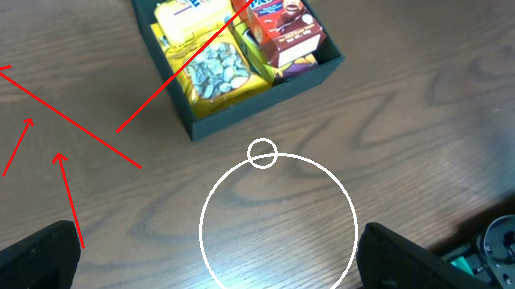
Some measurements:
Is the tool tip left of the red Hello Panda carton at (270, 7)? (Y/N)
Y
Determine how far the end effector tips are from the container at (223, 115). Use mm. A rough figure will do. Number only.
253
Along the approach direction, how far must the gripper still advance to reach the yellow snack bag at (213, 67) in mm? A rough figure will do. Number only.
320
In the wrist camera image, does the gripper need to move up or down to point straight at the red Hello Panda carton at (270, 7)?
up
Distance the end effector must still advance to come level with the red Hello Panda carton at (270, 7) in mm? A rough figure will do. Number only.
315
